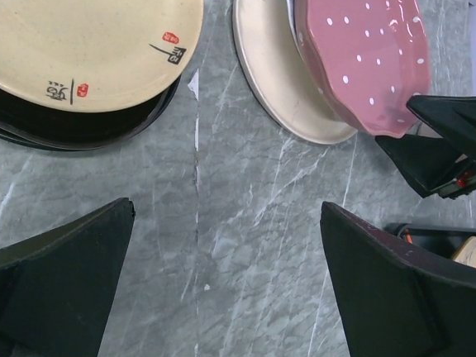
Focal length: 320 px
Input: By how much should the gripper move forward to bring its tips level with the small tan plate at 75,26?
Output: 4.0 inches.
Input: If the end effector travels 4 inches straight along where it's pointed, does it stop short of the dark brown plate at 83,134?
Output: No.
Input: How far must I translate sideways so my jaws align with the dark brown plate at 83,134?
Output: Left: 3.2 inches.
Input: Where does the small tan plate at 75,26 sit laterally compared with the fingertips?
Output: Left: 3.6 inches.
